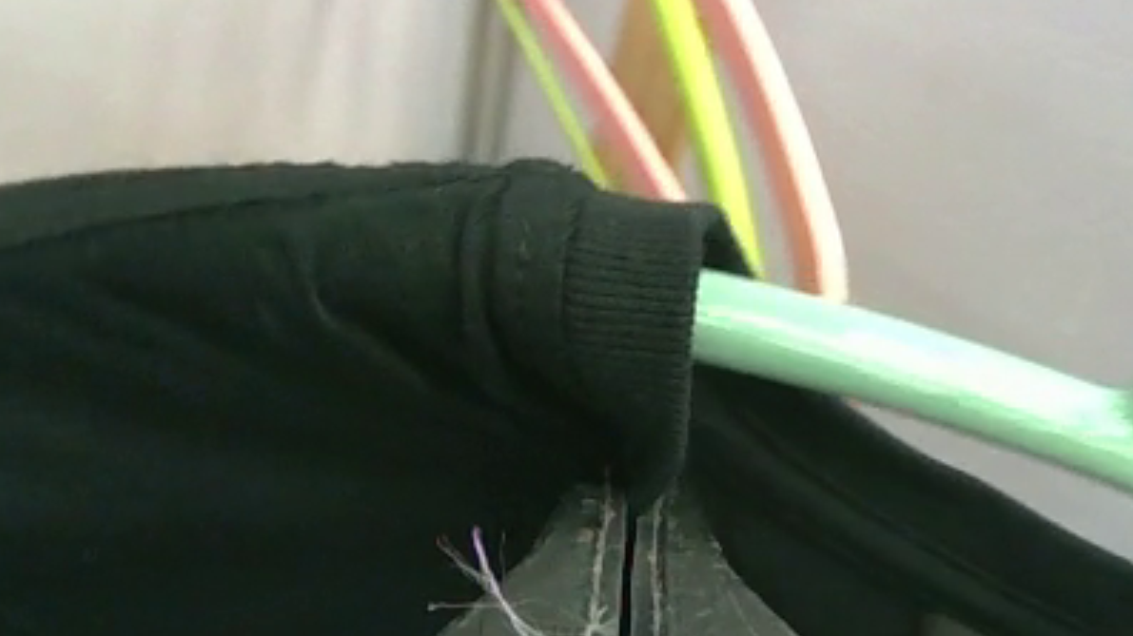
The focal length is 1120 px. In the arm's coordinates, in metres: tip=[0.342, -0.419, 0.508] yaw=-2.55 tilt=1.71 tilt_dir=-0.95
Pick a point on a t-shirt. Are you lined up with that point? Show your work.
T-shirt: at (129, 420)
Going straight down, the gripper lands at: (621, 493)
Error right in the picture ≈ -0.066 m
Error up in the picture ≈ 0.004 m
Picture right, in the arm's axes = (cos(yaw), sin(yaw)) = (cos(-2.55), sin(-2.55)) = (-0.830, -0.558)
Picture up, in the arm's axes = (-sin(yaw), cos(yaw)) = (0.558, -0.830)
Move = error right × picture right + error up × picture up = -0.066 × (-0.830, -0.558) + 0.004 × (0.558, -0.830) = (0.057, 0.034) m
Target = tip + move = (0.342, -0.419) + (0.057, 0.034) = (0.399, -0.385) m
Length of the move = √(0.057² + 0.034²) = 0.066 m
Lined up (within 0.02 m)? 0.066 ≥ 0.02, so no
